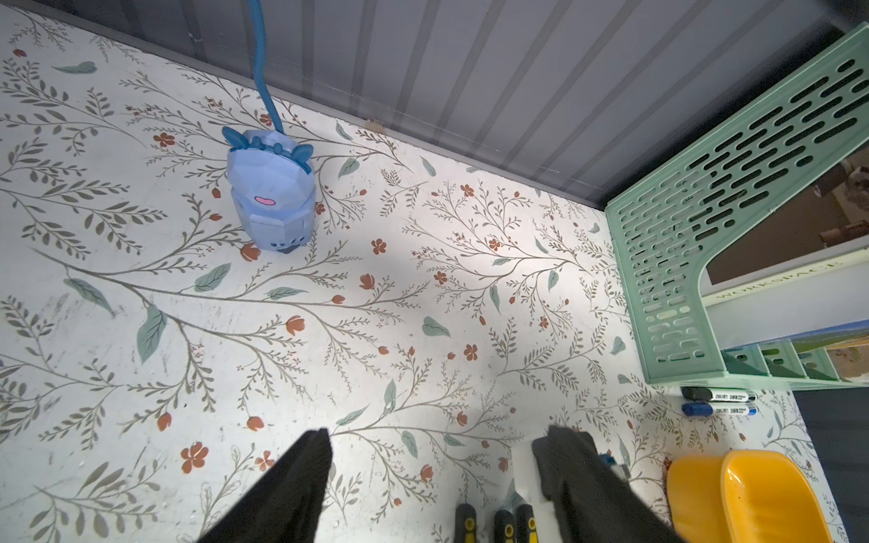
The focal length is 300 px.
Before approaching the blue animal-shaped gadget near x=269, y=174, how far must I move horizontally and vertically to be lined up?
Just 109 millimeters left and 50 millimeters up.
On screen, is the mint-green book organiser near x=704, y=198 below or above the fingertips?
The mint-green book organiser near x=704, y=198 appears above the fingertips in the camera image.
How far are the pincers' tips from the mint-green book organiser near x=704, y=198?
The fingertips are 427 millimeters from the mint-green book organiser near x=704, y=198.
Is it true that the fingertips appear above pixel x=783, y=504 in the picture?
Yes.
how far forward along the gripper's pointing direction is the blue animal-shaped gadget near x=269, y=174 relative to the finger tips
Approx. 146 millimeters.
